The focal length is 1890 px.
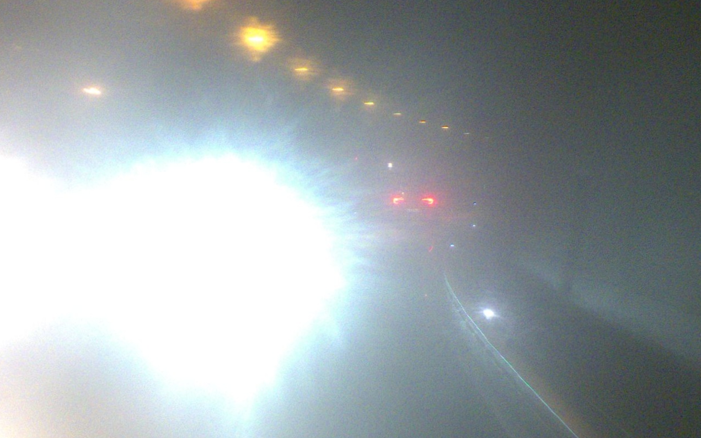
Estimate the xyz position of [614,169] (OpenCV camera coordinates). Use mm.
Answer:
(3066, -574, 22042)

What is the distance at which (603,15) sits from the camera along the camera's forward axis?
21468 millimetres

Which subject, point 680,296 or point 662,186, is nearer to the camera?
point 680,296

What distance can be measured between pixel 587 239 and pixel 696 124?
8143mm

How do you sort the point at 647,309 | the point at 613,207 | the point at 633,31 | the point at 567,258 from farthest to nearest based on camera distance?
1. the point at 567,258
2. the point at 613,207
3. the point at 633,31
4. the point at 647,309

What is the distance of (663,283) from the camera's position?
17356 mm

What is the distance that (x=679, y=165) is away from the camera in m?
17.1

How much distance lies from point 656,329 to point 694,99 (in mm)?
2118

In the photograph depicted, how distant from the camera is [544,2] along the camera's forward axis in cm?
2711

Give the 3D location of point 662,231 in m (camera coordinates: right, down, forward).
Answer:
(2.93, 0.12, 17.78)

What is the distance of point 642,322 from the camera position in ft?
58.8

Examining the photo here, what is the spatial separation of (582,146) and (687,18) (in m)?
9.82

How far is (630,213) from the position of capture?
20.3 metres

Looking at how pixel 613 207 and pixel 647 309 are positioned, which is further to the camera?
pixel 613 207

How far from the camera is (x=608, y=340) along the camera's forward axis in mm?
18110

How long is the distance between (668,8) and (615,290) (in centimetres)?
443

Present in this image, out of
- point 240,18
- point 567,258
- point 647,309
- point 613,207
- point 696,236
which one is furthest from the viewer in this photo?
point 240,18

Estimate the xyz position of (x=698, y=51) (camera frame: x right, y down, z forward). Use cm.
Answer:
(290, -139, 1578)

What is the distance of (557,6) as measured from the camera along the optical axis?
26099mm

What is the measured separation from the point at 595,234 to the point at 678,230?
23.7 ft

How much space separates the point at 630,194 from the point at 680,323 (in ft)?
15.3

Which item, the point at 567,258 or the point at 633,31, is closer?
the point at 633,31

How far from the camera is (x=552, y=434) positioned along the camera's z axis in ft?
39.8
